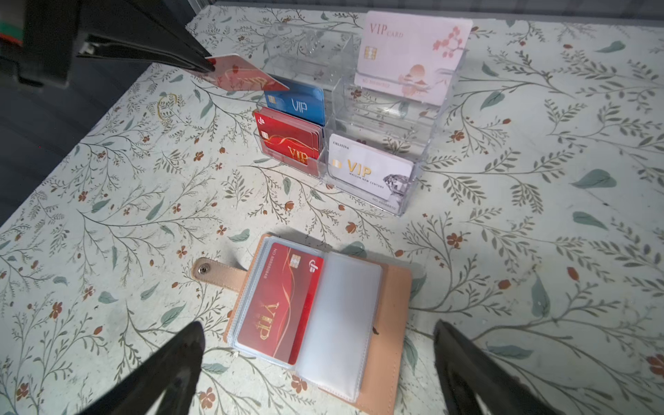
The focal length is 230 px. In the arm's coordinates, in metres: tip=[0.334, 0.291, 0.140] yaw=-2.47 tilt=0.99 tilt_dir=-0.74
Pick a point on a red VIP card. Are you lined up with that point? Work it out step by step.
Red VIP card: at (273, 327)
Where the gripper would land if lowered straight down: (348, 336)
Error right in the image ≈ -0.065 m
Error up in the image ≈ 0.007 m
Image right, in the arm's axes = (cos(yaw), sin(yaw)) = (cos(-2.47), sin(-2.47)) = (-0.783, -0.622)
Image up, in the arm's axes = (-sin(yaw), cos(yaw)) = (0.622, -0.783)
Move = error right * image right + error up * image up = -0.065 * (-0.783, -0.622) + 0.007 * (0.622, -0.783) = (0.055, 0.035) m
Target = tip + move = (0.334, 0.291) + (0.055, 0.035) = (0.389, 0.326) m
Length of the move = sqrt(0.055^2 + 0.035^2) = 0.065 m
Lined up (within 0.02 m)? 0.065 >= 0.02, so no
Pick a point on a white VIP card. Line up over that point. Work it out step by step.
White VIP card: at (367, 167)
Where the gripper would land if lowered straight down: (348, 336)
Error right in the image ≈ 0.030 m
Error up in the image ≈ 0.136 m
Image right, in the arm's axes = (cos(yaw), sin(yaw)) = (cos(-2.47), sin(-2.47)) = (-0.783, -0.622)
Image up, in the arm's axes = (-sin(yaw), cos(yaw)) = (0.622, -0.783)
Move = error right * image right + error up * image up = 0.030 * (-0.783, -0.622) + 0.136 * (0.622, -0.783) = (0.061, -0.125) m
Target = tip + move = (0.334, 0.291) + (0.061, -0.125) = (0.395, 0.166) m
Length of the move = sqrt(0.061^2 + (-0.125)^2) = 0.139 m
Lined up already (within 0.02 m)? 0.139 >= 0.02, so no
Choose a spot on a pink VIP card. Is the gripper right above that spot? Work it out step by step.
Pink VIP card: at (411, 48)
Where the gripper would land if lowered straight down: (348, 336)
Error right in the image ≈ 0.076 m
Error up in the image ≈ 0.195 m
Image right, in the arm's axes = (cos(yaw), sin(yaw)) = (cos(-2.47), sin(-2.47)) = (-0.783, -0.622)
Image up, in the arm's axes = (-sin(yaw), cos(yaw)) = (0.622, -0.783)
Move = error right * image right + error up * image up = 0.076 * (-0.783, -0.622) + 0.195 * (0.622, -0.783) = (0.062, -0.200) m
Target = tip + move = (0.334, 0.291) + (0.062, -0.200) = (0.396, 0.091) m
Length of the move = sqrt(0.062^2 + (-0.200)^2) = 0.209 m
Lined up (within 0.02 m)? 0.209 >= 0.02, so no
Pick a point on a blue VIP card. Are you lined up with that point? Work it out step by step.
Blue VIP card: at (301, 101)
Where the gripper would land if lowered straight down: (348, 336)
Error right in the image ≈ -0.032 m
Error up in the image ≈ 0.211 m
Image right, in the arm's axes = (cos(yaw), sin(yaw)) = (cos(-2.47), sin(-2.47)) = (-0.783, -0.622)
Image up, in the arm's axes = (-sin(yaw), cos(yaw)) = (0.622, -0.783)
Move = error right * image right + error up * image up = -0.032 * (-0.783, -0.622) + 0.211 * (0.622, -0.783) = (0.156, -0.145) m
Target = tip + move = (0.334, 0.291) + (0.156, -0.145) = (0.490, 0.146) m
Length of the move = sqrt(0.156^2 + (-0.145)^2) = 0.213 m
Lined up (within 0.02 m)? 0.213 >= 0.02, so no
